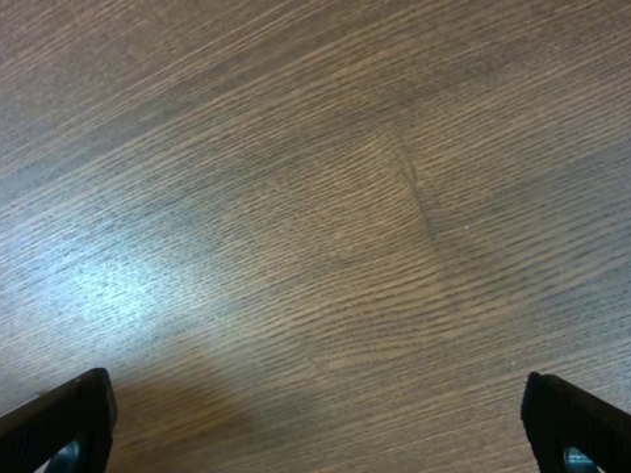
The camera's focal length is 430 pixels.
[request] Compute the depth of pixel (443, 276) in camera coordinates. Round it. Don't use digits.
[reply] twenty centimetres
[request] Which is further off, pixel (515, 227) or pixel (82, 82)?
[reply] pixel (82, 82)
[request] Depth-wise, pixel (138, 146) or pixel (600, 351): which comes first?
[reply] pixel (600, 351)
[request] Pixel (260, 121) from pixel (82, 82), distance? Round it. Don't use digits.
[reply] ten centimetres
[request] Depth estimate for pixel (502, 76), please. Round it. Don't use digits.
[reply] eighteen centimetres
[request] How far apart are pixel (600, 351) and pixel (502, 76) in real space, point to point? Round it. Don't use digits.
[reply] thirteen centimetres
